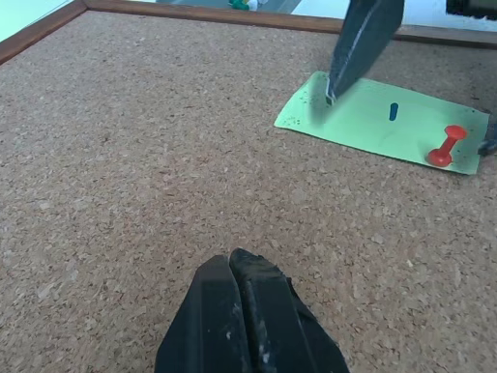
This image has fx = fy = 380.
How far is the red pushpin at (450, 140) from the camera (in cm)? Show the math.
Real span: about 1.4 cm
Endpoints: (436, 165), (458, 126)
Apparent span = sqrt((458 - 436)^2 + (165 - 126)^2) = 45 px
Distance = focal length * real span / apparent span = 380 * 1.4 / 45 = 11.8 cm
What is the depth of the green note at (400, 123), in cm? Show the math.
Real span: about 7.5 cm
Endpoints: (292, 96), (480, 143)
Apparent span = sqrt((480 - 292)^2 + (143 - 96)^2) = 194 px
Distance = focal length * real span / apparent span = 380 * 7.5 / 194 = 14.7 cm
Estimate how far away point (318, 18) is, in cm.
22.6
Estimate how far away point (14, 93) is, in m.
0.186
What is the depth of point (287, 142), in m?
0.148
